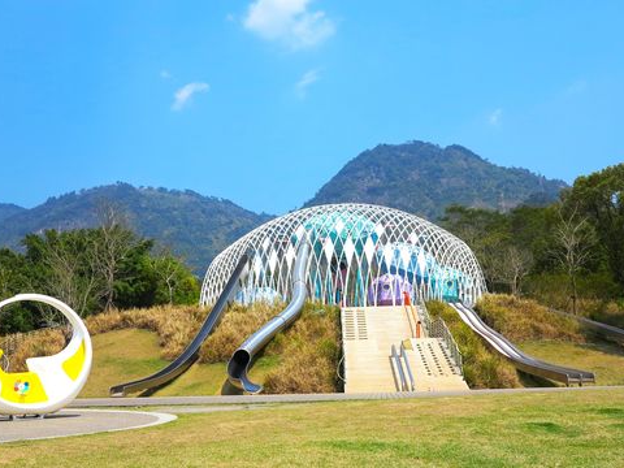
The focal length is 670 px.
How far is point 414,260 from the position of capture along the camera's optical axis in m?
34.9

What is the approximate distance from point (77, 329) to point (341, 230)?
21551mm

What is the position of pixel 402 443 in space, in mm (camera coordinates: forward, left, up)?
(7767, -1046, -2429)

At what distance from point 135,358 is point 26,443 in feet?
64.7

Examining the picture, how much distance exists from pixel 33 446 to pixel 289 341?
1756 centimetres

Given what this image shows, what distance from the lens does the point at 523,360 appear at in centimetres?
2221

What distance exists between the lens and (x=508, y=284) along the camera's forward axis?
56.3 meters

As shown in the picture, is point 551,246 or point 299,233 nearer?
point 299,233

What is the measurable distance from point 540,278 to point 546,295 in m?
11.5

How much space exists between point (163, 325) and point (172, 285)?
93.2ft

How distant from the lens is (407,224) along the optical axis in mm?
37407

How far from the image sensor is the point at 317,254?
112ft

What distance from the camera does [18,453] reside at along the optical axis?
7.98m

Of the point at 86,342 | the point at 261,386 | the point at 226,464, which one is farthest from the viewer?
the point at 261,386

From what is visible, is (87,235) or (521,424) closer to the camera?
(521,424)

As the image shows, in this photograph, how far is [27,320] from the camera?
156ft

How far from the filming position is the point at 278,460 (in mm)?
6854

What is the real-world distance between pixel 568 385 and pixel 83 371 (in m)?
13.9

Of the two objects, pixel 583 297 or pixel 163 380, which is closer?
pixel 163 380

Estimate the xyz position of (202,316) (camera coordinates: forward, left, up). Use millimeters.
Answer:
(31655, 5170, -3887)

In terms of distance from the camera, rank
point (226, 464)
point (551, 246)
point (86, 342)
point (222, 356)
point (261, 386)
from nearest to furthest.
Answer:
point (226, 464)
point (86, 342)
point (261, 386)
point (222, 356)
point (551, 246)

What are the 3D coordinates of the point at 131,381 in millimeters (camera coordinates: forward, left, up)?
(24491, 6552, -5371)

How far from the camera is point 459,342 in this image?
2433cm
